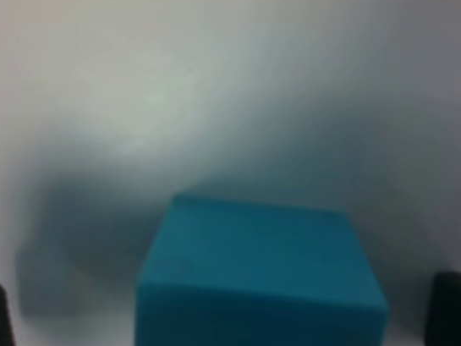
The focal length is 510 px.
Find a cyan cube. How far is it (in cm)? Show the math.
Pixel: (256, 273)
Opposite edges: (138, 285), (378, 285)
Size in the image = 378 - 138 = 240 px
True size: about 4.2 cm
Depth = focal length * true size / size in the image = 510 * 4.2 / 240 = 8.9 cm
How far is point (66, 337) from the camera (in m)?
0.142
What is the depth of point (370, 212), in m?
0.124
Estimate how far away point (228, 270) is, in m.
0.094
